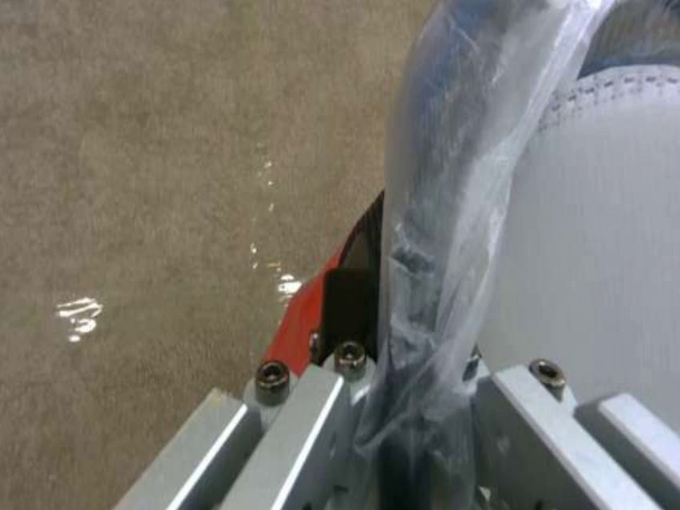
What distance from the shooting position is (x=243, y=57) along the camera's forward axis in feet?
1.925

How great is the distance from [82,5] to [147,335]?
398 millimetres

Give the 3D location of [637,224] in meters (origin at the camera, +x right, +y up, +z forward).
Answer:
(0.114, 0.009, 0.147)

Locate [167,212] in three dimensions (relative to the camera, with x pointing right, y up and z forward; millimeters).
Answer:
(-200, 37, 451)

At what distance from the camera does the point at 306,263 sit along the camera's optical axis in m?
0.468

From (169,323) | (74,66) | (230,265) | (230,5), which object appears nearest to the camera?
(169,323)

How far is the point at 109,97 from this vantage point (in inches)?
19.53

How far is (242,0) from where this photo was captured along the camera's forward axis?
0.640 m

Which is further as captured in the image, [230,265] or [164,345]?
[230,265]

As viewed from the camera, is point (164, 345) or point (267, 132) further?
point (267, 132)

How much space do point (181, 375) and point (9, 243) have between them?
8.01 inches

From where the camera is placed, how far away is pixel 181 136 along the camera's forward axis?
49.9cm

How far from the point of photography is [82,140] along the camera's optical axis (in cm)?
46.2

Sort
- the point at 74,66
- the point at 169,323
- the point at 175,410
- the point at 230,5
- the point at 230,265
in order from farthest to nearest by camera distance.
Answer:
the point at 230,5
the point at 74,66
the point at 230,265
the point at 169,323
the point at 175,410

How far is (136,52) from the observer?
21.20 inches

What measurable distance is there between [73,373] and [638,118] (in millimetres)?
437

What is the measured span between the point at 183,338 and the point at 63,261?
13.7 cm

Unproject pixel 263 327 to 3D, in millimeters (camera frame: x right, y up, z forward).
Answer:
(-83, -59, 423)

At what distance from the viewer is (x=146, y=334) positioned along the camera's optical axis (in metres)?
0.390

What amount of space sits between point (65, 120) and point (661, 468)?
22.63 inches

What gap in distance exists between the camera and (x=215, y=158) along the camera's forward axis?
497mm

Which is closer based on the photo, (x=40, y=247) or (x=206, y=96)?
(x=40, y=247)

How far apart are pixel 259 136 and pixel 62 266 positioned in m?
0.256
